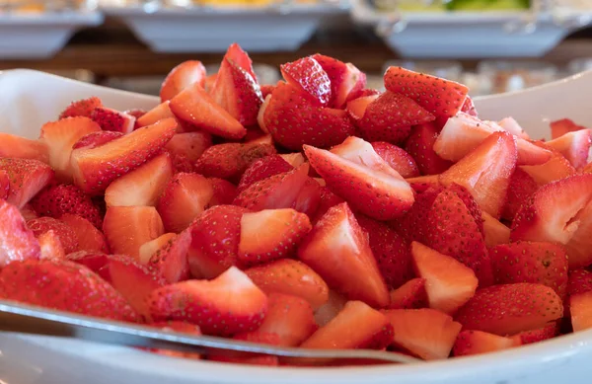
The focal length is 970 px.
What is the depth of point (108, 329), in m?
0.247
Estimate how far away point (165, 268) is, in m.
0.290
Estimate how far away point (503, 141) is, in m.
0.353
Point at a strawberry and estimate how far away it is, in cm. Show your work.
Position in the image: (212, 303)
Opposite edges: (148, 301), (266, 305)
Span in the image = √((266 − 148)² + (305 − 301)²) = 118 px
True span ≈ 3.3 cm
Depth = focal length × true span / span in the image = 970 × 3.3 / 118 = 27.1 cm
